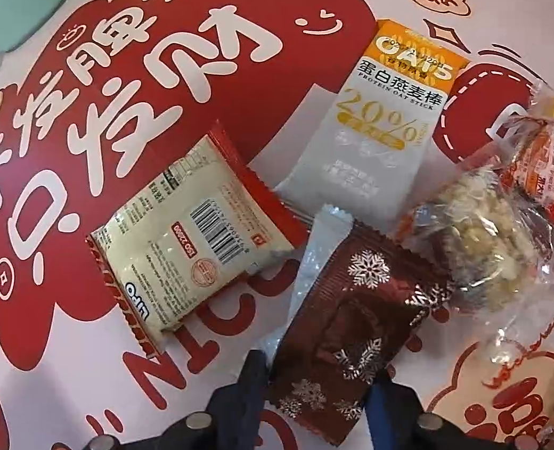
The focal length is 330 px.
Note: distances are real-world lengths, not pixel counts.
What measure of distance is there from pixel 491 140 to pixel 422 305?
0.104 meters

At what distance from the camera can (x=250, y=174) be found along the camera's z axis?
0.430 ft

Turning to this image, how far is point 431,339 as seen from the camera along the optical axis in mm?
115

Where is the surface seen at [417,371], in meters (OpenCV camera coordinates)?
(0.056, 0.057, 0.112)

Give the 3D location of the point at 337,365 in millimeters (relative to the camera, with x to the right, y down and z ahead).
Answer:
(18, 43, 93)

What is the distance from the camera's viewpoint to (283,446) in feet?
0.366

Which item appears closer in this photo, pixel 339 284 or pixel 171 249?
pixel 339 284

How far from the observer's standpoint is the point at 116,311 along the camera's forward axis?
13.9cm

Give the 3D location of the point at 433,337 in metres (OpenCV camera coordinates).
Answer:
(0.063, 0.044, 0.115)

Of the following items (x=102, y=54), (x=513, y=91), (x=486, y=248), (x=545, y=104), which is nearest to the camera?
(x=486, y=248)

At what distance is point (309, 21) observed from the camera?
17.0 centimetres

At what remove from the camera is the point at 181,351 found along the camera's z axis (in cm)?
12.9

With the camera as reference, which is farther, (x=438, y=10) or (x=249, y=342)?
(x=438, y=10)

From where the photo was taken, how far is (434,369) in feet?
0.364

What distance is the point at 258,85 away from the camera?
159mm

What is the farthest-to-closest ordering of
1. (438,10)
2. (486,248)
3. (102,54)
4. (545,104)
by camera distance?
(102,54), (438,10), (545,104), (486,248)

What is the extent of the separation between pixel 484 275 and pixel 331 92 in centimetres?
11.0

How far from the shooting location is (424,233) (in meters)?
0.103

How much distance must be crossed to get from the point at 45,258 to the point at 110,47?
156 mm

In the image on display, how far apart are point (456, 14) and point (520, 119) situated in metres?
0.101

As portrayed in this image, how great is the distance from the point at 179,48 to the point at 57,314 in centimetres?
17.0

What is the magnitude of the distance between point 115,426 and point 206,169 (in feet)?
0.424

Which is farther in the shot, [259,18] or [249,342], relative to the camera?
[259,18]
